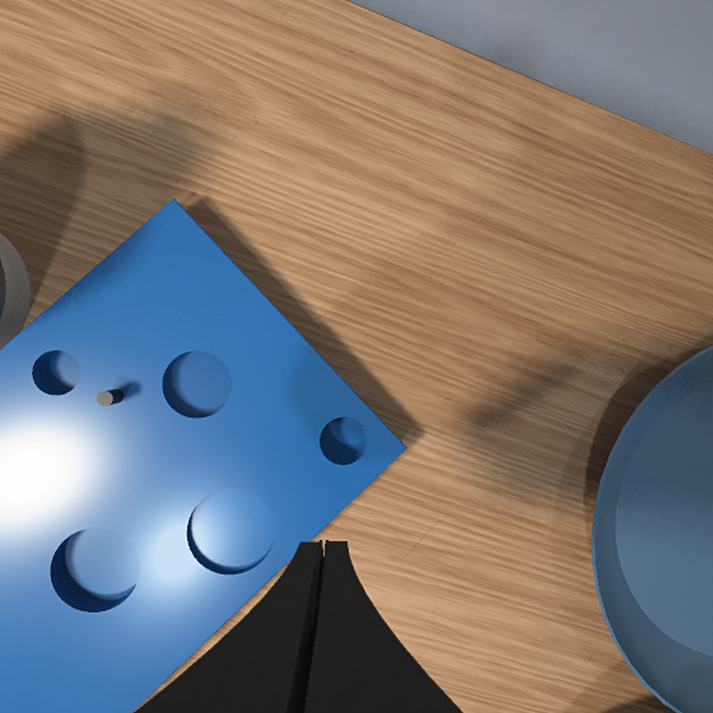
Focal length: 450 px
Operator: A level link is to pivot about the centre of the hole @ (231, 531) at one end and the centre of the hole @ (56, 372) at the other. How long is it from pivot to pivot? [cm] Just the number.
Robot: 9
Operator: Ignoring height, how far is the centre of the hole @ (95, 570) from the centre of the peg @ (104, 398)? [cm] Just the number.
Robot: 7
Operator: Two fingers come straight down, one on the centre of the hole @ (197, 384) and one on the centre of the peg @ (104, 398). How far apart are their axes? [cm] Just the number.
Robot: 3
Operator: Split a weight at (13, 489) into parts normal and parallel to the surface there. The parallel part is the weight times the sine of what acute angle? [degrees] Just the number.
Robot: 0
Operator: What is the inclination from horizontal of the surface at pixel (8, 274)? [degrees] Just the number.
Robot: 89
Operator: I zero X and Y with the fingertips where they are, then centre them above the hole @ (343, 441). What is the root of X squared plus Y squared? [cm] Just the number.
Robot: 2
